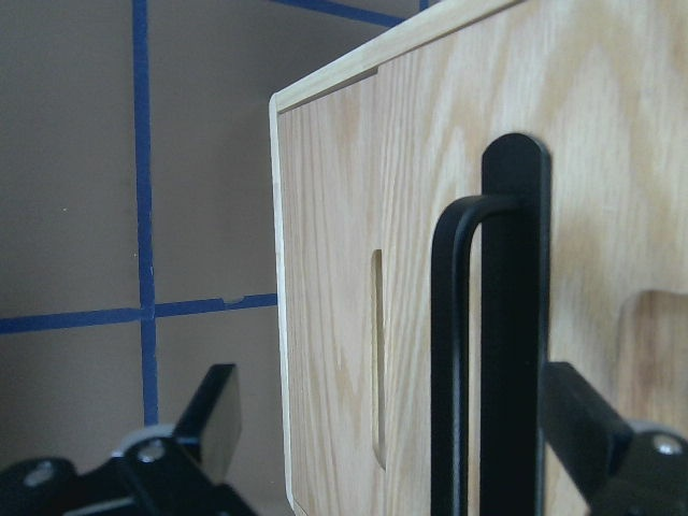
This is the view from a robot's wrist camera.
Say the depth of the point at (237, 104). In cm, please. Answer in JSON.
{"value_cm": 36.6}
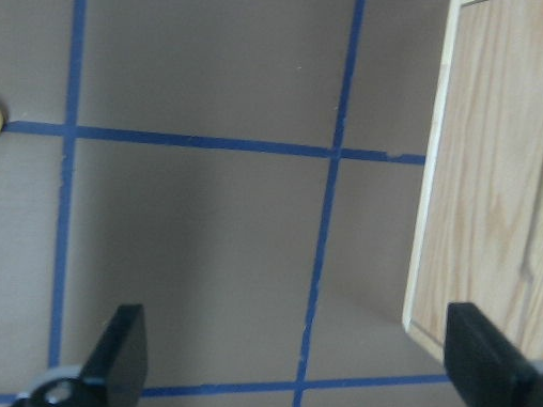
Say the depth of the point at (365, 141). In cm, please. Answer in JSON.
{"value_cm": 47.3}
